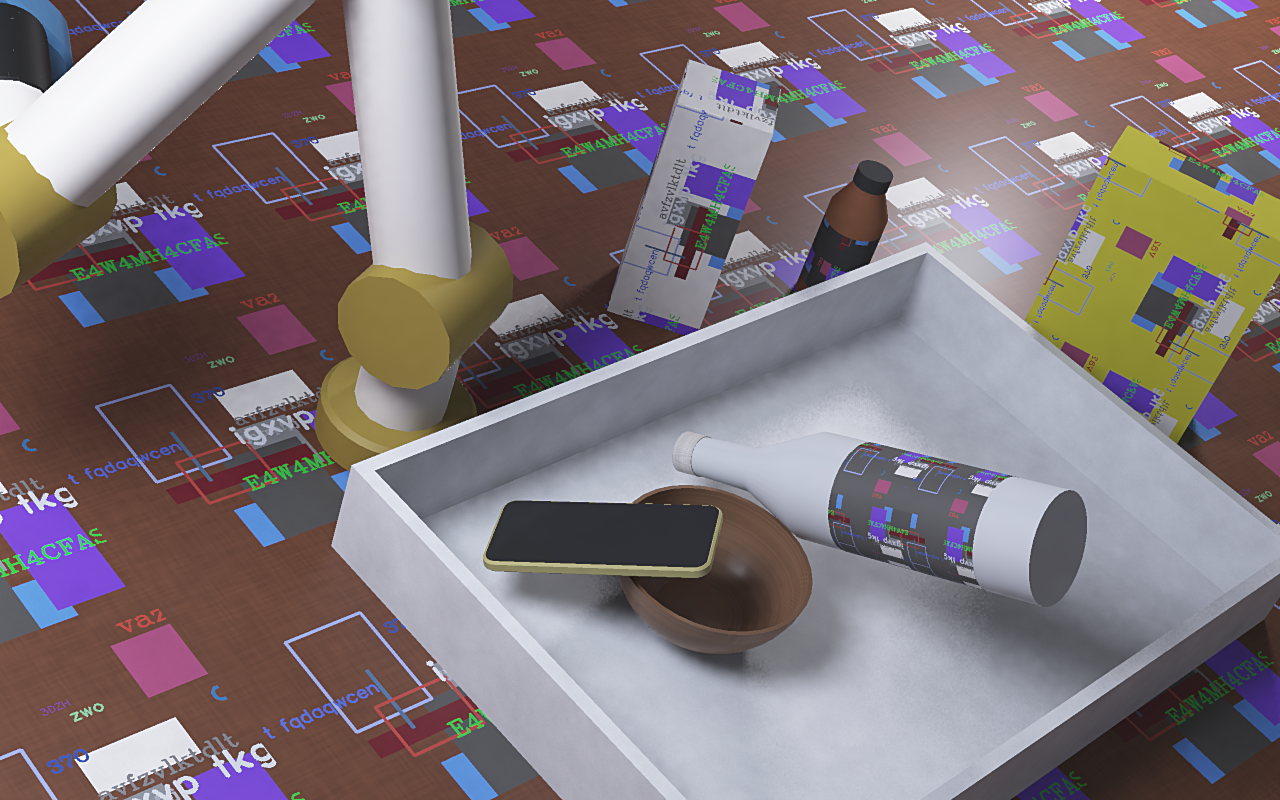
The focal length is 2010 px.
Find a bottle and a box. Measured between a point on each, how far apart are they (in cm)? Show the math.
Bottle: at (849, 226), depth ≈ 164.2 cm
Box: at (694, 198), depth ≈ 153.8 cm
Gap in the image plane ≈ 13.0 cm
Depth gap = 164.2 − 153.8 = 10.4 cm
Distance = √(gap in the image plane² + depth gap²) = √(13.0² + 10.4²) = 16.6 cm
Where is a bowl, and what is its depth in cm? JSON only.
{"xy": [736, 585], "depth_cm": 140.2}
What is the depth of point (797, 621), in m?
1.403
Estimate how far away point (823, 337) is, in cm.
163.6
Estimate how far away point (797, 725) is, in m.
1.329
